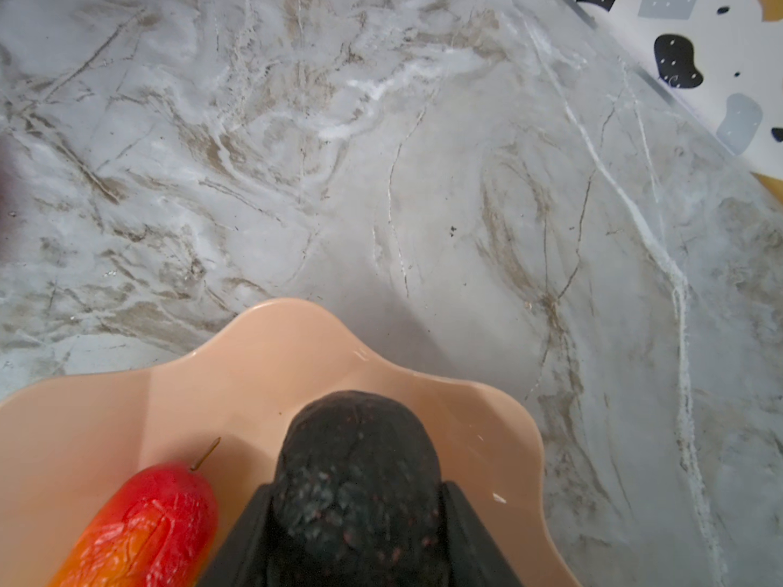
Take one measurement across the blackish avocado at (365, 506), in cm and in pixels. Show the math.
True size ≈ 3.8 cm
Edge pixels: (272, 506), (440, 506)
Apparent size = 440 − 272 = 168 px
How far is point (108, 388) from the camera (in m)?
0.13
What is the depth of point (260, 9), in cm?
26.1
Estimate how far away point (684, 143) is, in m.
0.28
